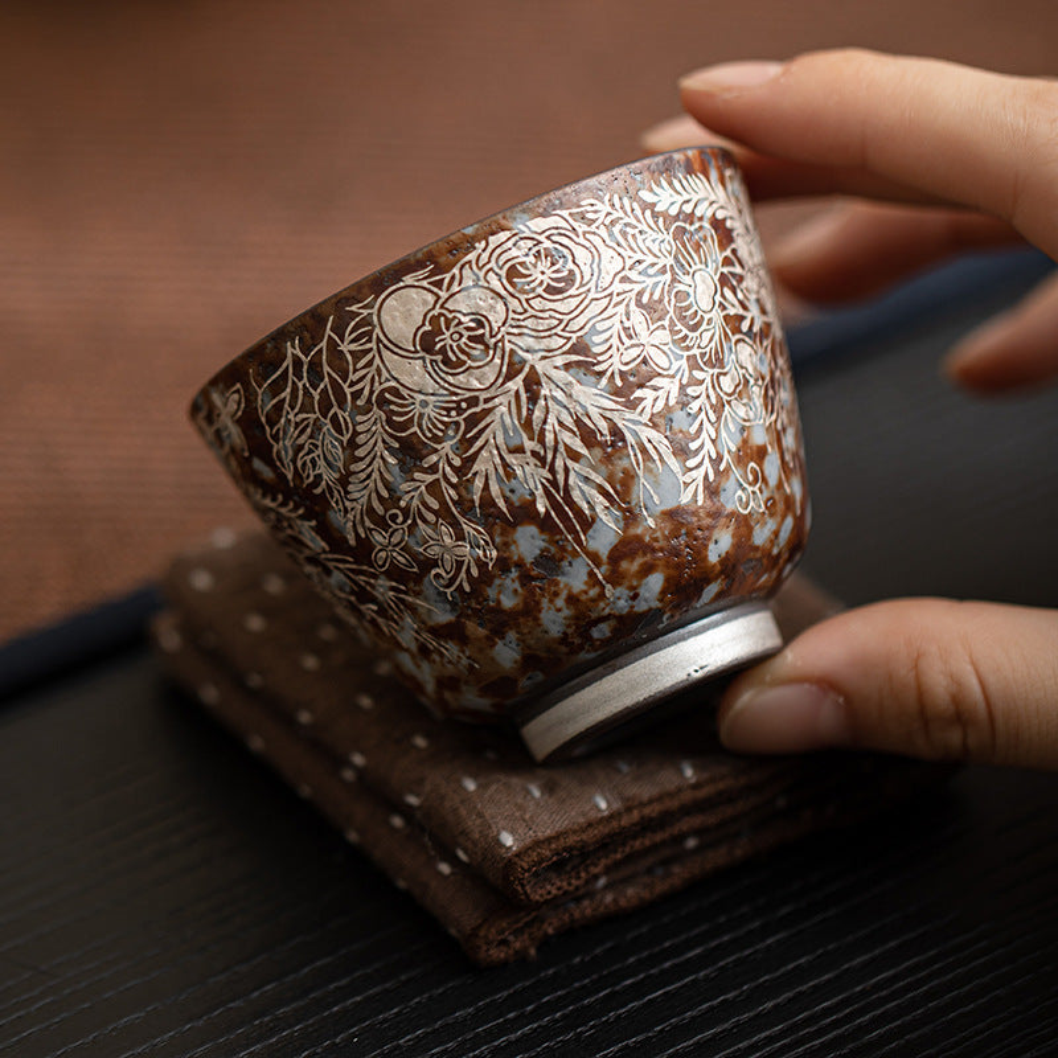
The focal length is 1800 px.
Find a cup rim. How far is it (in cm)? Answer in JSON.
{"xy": [466, 238], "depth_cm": 21.3}
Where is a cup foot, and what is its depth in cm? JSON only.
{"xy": [648, 680], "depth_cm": 22.9}
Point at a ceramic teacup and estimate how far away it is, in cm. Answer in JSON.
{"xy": [541, 450], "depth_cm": 21.6}
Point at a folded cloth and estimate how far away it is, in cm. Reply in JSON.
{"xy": [483, 778], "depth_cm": 24.3}
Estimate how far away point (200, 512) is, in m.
0.362
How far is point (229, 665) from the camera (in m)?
0.285
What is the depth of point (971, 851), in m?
0.247
